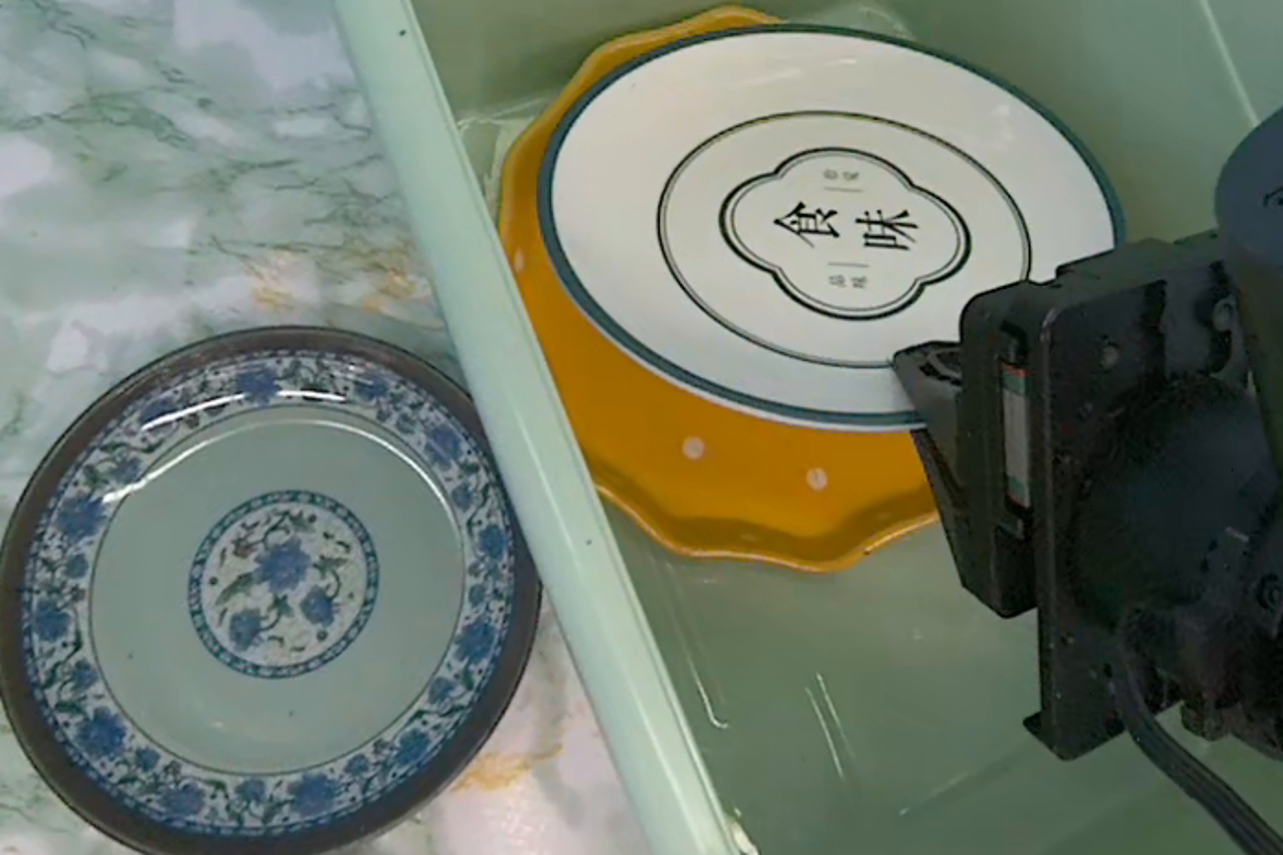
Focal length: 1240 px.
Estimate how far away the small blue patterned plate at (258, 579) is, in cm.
36.4
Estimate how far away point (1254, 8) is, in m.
0.358
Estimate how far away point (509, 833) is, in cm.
39.4
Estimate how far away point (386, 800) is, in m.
0.374
